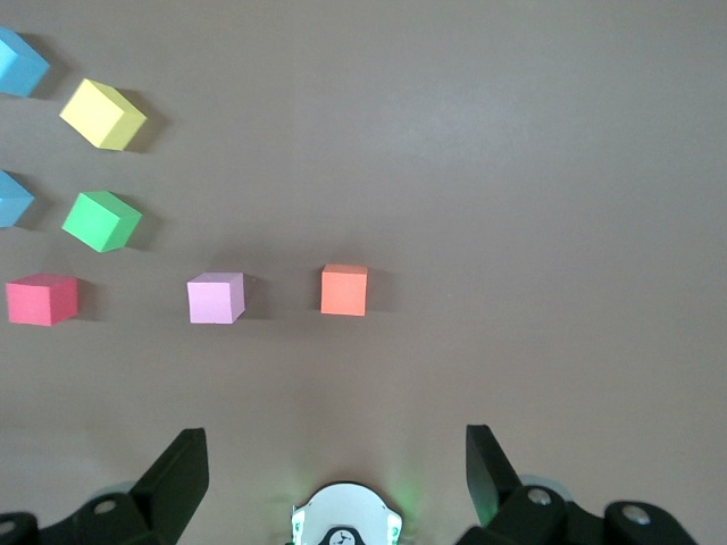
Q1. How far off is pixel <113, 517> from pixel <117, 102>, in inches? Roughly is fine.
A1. 24

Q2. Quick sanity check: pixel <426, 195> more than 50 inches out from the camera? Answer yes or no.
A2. No

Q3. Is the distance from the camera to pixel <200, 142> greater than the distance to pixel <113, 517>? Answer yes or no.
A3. Yes

